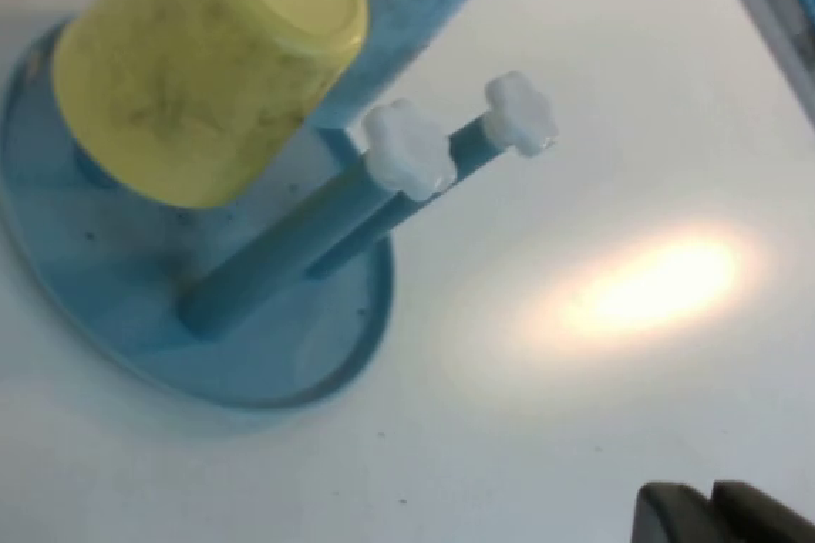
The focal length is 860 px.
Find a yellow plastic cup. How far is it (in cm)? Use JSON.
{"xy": [188, 78], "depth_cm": 25.0}
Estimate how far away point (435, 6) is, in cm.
31.7
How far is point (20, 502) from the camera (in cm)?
29.2
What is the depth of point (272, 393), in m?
0.369
